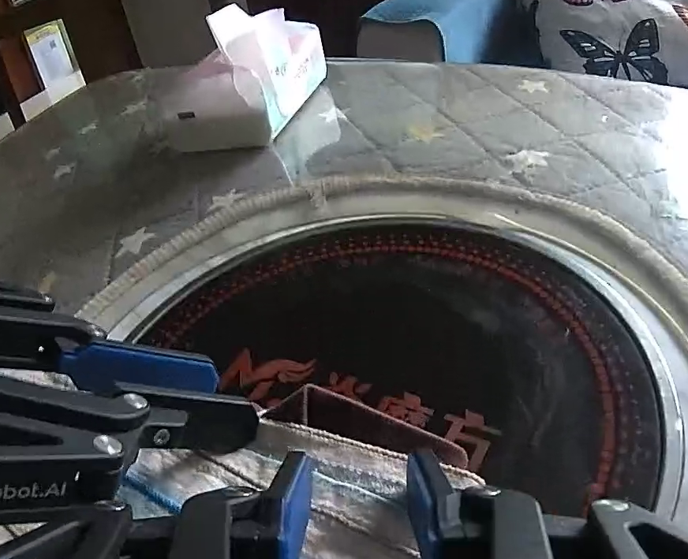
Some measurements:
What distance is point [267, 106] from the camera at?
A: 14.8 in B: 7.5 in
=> A
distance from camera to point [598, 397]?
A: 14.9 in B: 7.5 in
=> B
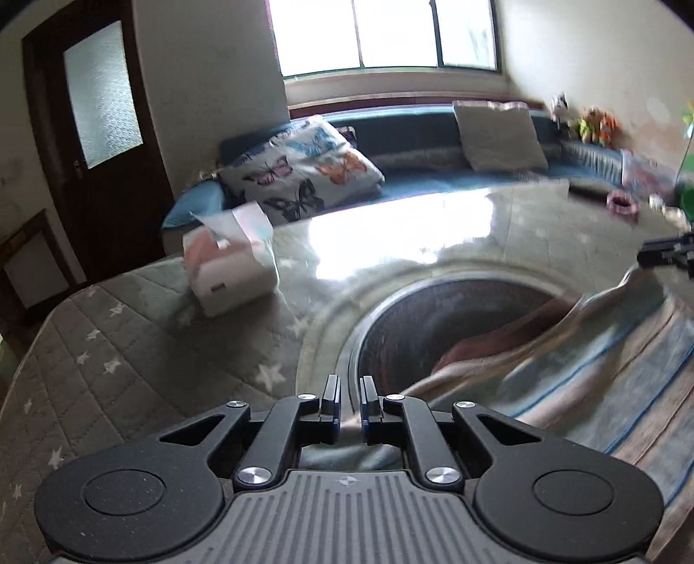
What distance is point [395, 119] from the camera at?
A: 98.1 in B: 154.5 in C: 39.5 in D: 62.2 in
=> D
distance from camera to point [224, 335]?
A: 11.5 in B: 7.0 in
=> A
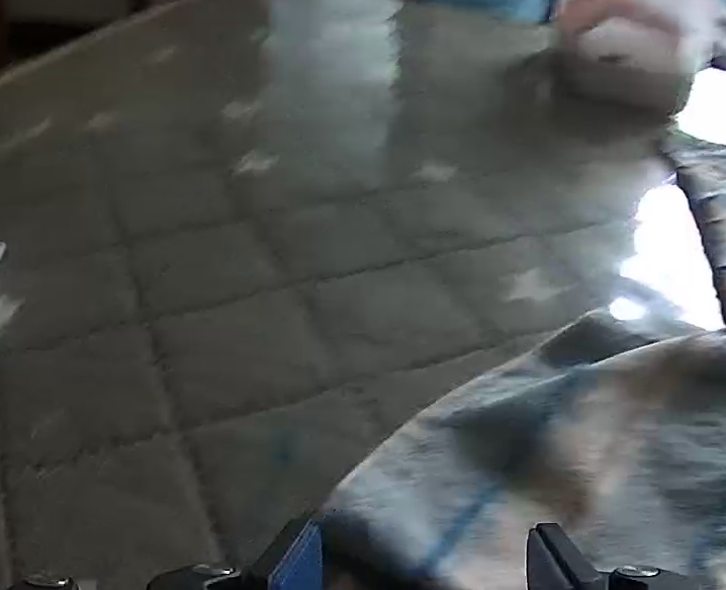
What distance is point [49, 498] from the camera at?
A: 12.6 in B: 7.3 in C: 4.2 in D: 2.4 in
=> B
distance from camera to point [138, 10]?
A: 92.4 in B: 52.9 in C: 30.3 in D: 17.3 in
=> A
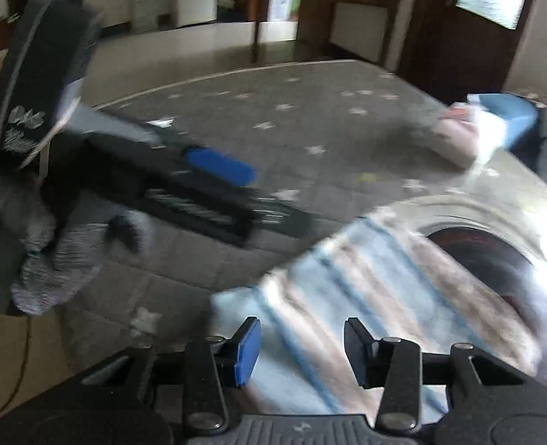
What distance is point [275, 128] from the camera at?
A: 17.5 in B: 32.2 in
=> A
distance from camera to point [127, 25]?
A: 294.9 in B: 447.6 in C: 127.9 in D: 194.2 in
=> C
